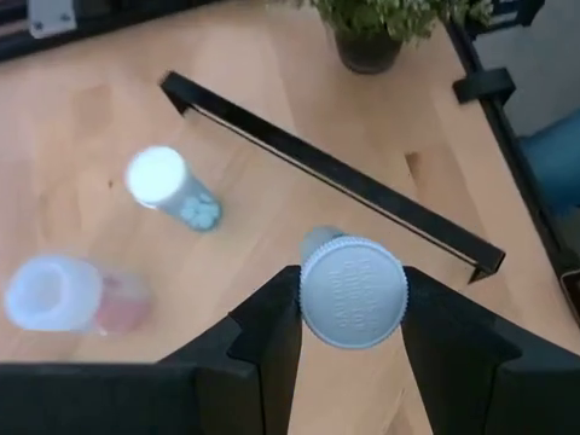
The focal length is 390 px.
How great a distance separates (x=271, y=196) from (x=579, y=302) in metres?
0.27

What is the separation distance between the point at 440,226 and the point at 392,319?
0.10 meters

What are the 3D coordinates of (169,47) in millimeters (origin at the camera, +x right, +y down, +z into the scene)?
(-137, -194, 457)

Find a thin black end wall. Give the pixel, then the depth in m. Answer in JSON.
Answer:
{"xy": [334, 167], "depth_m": 0.198}

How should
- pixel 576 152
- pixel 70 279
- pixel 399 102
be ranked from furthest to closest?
pixel 576 152 → pixel 399 102 → pixel 70 279

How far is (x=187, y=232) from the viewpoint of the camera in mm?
233

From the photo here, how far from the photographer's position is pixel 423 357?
0.284 feet

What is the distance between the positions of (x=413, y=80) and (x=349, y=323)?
0.37m

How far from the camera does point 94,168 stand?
1.384 feet

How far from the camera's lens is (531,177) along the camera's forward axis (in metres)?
0.35

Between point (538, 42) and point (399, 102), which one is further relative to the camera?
point (538, 42)

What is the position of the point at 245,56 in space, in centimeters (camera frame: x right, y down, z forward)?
(-4.8, -17.9, 43.9)

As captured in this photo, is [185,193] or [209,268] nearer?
[185,193]

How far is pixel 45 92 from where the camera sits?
460mm

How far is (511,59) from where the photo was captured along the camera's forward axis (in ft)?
4.10

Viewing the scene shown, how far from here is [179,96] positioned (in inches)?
8.66

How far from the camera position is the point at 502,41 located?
1279 millimetres

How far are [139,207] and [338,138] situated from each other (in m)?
0.22
